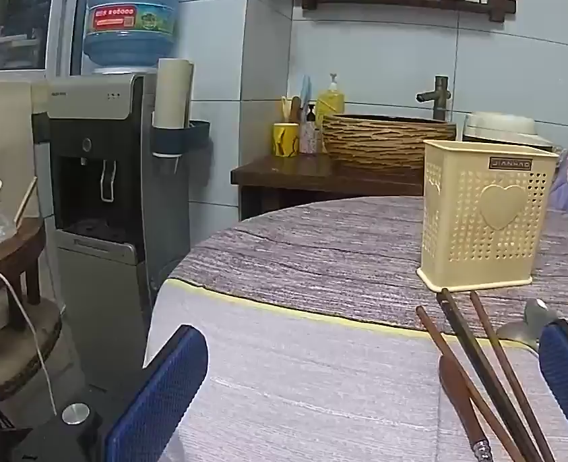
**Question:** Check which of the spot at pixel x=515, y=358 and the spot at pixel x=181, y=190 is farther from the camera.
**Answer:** The spot at pixel x=181, y=190.

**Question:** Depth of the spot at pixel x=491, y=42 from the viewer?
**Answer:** Roughly 1173 mm.

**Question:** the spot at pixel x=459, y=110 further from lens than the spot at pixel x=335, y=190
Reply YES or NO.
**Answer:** YES.

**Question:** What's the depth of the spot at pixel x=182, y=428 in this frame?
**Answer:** Roughly 241 mm.

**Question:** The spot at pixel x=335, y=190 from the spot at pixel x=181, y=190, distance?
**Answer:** Roughly 455 mm.

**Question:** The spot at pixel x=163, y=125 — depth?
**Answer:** Roughly 941 mm.

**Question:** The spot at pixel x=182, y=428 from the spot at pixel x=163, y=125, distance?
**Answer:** Roughly 823 mm.

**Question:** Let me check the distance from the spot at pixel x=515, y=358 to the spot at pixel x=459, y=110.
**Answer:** Roughly 1191 mm.

